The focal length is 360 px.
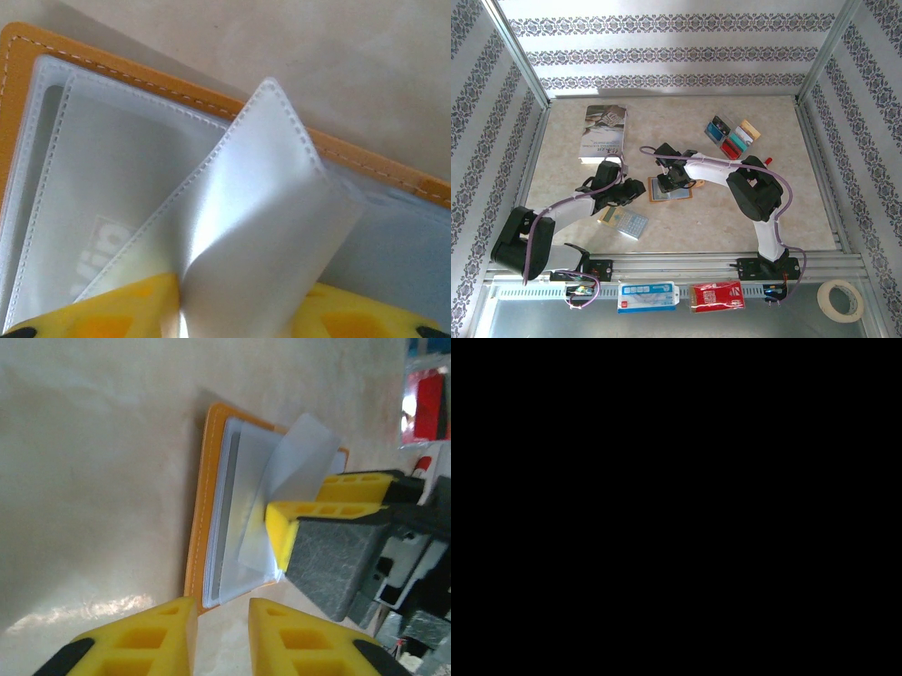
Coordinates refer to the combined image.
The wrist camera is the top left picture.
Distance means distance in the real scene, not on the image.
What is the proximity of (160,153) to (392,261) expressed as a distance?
0.193 feet

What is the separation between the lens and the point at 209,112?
82mm

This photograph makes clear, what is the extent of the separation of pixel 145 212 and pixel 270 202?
0.100 ft

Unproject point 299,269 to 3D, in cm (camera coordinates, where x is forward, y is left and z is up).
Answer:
(7.6, -1.6, -2.1)

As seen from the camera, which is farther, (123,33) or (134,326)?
(123,33)

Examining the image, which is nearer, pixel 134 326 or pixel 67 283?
pixel 134 326

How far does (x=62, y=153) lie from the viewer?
0.086 meters

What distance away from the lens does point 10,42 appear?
3.24 inches

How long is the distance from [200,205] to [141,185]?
1.5cm

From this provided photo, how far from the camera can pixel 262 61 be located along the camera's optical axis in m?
0.083

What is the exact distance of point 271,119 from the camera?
7.8cm

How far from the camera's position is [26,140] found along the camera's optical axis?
8.7 cm

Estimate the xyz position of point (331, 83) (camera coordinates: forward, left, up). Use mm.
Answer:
(81, -24, 20)

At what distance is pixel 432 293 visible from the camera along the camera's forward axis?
8.3 cm

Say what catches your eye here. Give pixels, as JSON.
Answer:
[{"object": "clear sleeve", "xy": [244, 234]}]

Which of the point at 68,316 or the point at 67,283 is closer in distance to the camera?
the point at 68,316

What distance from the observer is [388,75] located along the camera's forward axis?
0.259ft

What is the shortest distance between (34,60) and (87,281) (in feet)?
0.186
